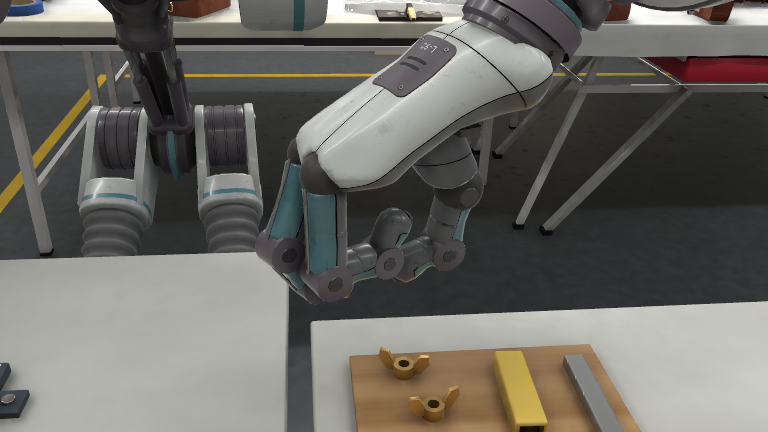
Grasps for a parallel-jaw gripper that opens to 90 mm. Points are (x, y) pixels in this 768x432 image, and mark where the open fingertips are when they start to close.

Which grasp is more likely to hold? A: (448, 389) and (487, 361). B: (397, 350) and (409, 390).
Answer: B

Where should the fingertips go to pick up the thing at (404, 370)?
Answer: [[401, 354], [405, 385]]

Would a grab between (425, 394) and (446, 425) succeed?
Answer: Yes

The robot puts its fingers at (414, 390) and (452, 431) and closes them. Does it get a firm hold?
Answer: Yes

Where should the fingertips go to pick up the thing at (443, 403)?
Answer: [[431, 392], [435, 429]]

